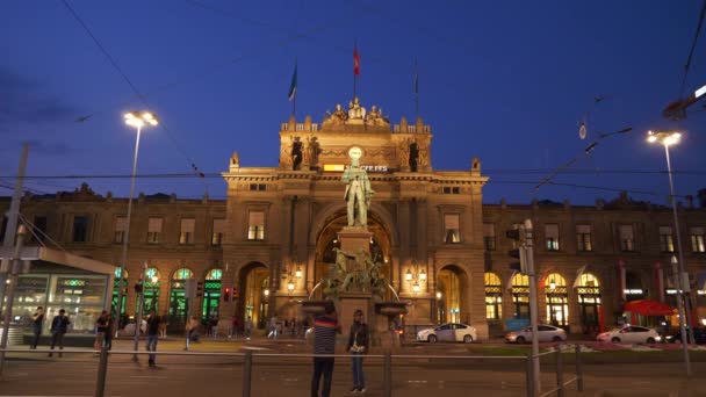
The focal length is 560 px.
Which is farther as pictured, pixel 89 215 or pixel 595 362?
pixel 89 215

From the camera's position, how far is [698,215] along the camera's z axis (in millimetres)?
61531

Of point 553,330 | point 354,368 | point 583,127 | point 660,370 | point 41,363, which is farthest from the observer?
point 553,330

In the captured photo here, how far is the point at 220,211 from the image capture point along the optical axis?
61.4 metres

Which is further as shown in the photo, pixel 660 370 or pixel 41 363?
pixel 660 370

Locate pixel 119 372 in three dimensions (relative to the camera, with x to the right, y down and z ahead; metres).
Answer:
(-4.17, 3.10, 9.91)

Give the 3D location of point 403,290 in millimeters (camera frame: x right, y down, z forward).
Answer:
(4614, 8432, 50781)

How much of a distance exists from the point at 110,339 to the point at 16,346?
5973 mm

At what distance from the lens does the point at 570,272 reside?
5916cm

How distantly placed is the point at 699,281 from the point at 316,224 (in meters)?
32.3

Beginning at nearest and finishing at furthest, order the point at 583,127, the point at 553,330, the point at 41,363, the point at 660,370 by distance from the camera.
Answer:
the point at 41,363, the point at 660,370, the point at 583,127, the point at 553,330

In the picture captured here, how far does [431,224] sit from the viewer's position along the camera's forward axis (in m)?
54.3

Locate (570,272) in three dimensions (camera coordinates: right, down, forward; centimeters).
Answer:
(2317, 785, 5916)

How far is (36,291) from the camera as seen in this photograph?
88.5 ft

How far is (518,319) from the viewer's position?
5038 cm

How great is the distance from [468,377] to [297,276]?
1545 inches

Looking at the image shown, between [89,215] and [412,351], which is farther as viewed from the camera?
[89,215]

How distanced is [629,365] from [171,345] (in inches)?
979

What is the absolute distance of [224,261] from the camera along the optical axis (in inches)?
2104

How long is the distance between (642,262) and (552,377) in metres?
55.8

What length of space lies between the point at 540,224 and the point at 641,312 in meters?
17.6

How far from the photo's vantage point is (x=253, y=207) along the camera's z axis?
5453 centimetres

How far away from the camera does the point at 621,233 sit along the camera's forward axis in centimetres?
6069
